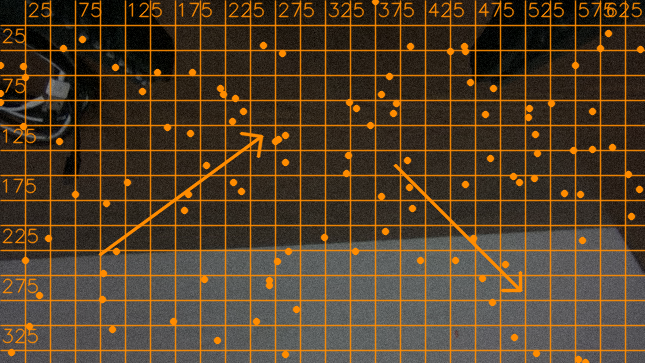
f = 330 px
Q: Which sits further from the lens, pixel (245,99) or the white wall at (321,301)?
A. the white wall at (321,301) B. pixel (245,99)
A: A
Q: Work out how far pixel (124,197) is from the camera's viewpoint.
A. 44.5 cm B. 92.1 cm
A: A
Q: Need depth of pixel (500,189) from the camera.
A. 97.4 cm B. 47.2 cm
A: B
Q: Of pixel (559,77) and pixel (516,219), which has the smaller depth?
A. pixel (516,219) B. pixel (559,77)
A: B
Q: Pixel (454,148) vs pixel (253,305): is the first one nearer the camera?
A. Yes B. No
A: A
